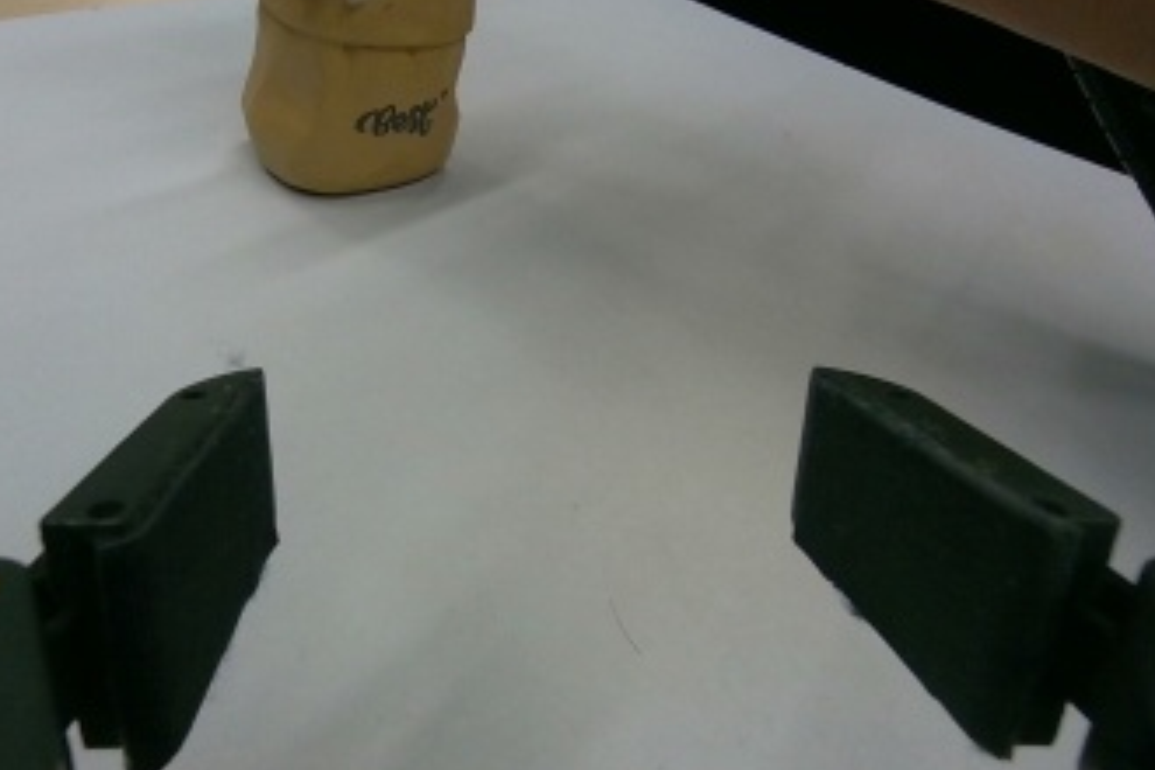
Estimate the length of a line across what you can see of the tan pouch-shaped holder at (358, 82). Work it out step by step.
True span ≈ 7.4 cm
Edge pixels: (254, 53), (456, 76)
Span in the image = √((456 − 254)² + (76 − 53)²) = 203 px
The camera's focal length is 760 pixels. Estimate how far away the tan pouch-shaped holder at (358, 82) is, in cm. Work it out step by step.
Distance = focal length × true span / span in the image = 760 × 7.4 / 203 = 27.7 cm
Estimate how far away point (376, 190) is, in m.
0.300
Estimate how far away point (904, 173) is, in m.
0.406
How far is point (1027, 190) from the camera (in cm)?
41.5
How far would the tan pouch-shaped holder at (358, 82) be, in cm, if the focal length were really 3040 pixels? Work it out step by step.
Distance = focal length × true span / span in the image = 3040 × 7.4 / 203 = 110.8 cm
